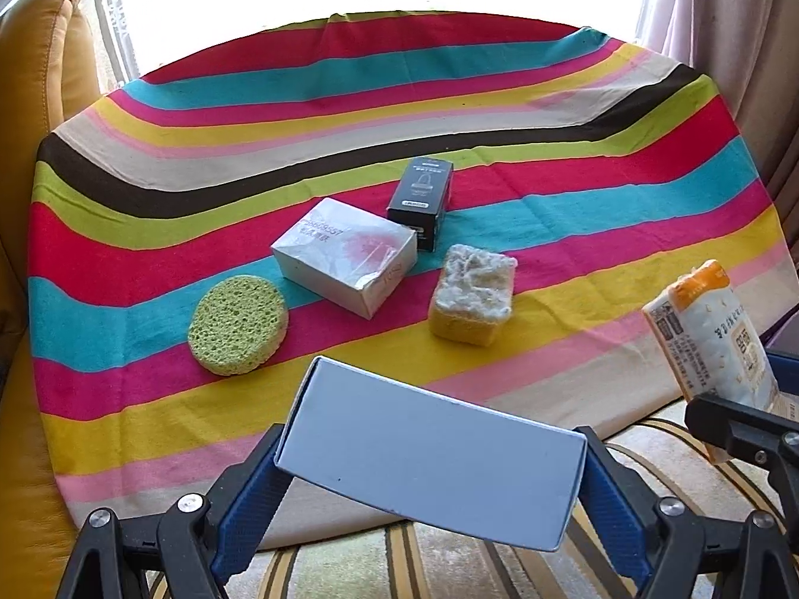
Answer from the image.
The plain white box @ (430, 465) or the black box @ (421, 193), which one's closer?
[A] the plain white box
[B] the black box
A
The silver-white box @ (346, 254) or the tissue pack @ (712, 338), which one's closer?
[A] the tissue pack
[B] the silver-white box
A
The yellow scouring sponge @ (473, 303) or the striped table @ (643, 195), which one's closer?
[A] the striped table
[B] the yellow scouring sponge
B
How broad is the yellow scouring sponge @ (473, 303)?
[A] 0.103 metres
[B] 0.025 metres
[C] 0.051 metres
C
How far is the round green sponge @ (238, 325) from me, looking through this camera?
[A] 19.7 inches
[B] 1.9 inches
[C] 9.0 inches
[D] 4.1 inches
C
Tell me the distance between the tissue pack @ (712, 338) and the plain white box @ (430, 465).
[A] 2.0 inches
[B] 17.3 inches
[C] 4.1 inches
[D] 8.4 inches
C
